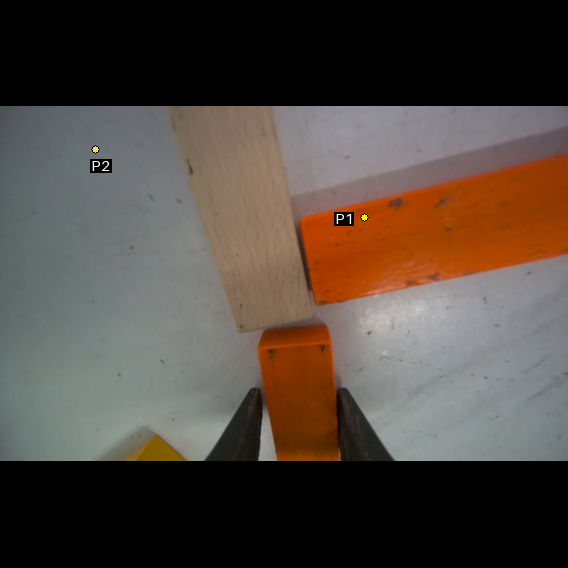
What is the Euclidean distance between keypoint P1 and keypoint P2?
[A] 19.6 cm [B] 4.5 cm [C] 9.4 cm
C

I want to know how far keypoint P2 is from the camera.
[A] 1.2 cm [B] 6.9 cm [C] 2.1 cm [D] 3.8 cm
B

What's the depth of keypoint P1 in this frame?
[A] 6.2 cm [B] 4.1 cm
A

